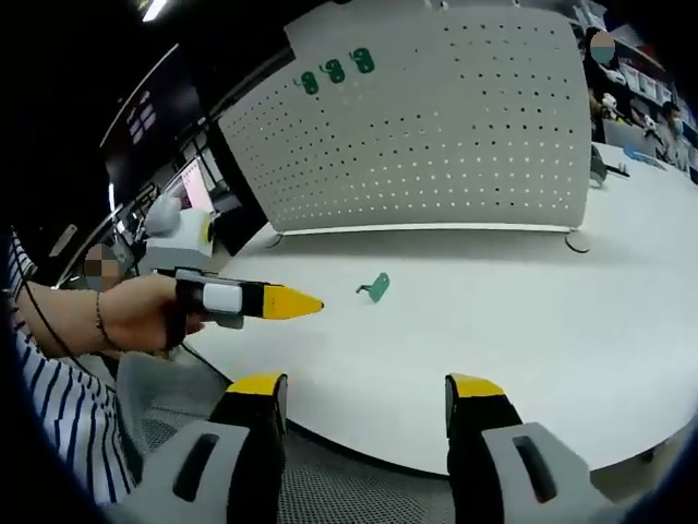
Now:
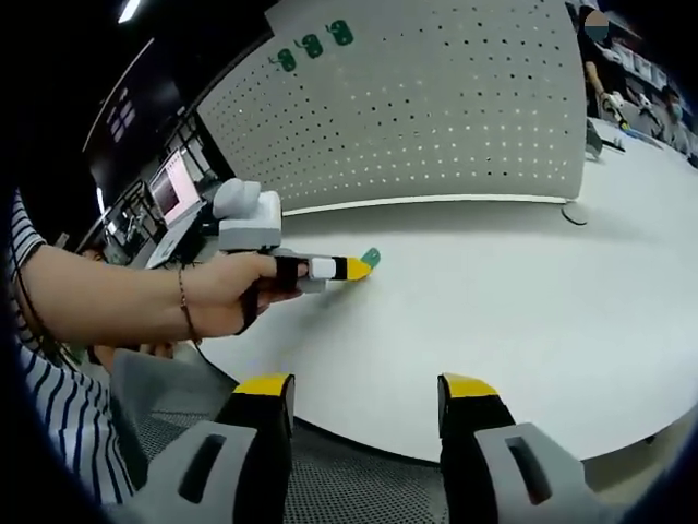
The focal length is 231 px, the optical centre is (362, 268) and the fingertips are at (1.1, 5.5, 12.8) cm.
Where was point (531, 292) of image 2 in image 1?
[532, 317]
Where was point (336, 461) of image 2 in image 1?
[336, 470]
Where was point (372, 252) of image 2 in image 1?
[382, 277]
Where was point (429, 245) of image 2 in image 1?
[436, 271]
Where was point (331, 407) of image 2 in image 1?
[333, 418]
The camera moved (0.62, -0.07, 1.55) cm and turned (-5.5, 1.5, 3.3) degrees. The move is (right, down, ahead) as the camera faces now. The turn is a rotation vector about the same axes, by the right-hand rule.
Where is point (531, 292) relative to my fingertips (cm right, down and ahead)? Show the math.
In image 1: (532, 317)
Lens distortion: too large to triangulate
Depth by eye ≈ 20.7 cm
Right of the camera ≈ 18.9 cm
Down from the camera ≈ 2.7 cm
Offset = (right, down, depth) − fingertips = (18.9, 2.7, 20.7) − (1.1, 5.5, 12.8) = (17.8, -2.8, 7.9) cm
If I closed now, would that point be between the fingertips? no
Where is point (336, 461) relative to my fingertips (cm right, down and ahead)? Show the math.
In image 1: (336, 470)
Lens distortion: too large to triangulate
Depth by eye ≈ 16.7 cm
Right of the camera ≈ -2.6 cm
Down from the camera ≈ 19.0 cm
Offset = (right, down, depth) − fingertips = (-2.6, 19.0, 16.7) − (1.1, 5.5, 12.8) = (-3.7, 13.5, 3.9) cm
If I closed now, would that point be between the fingertips? no
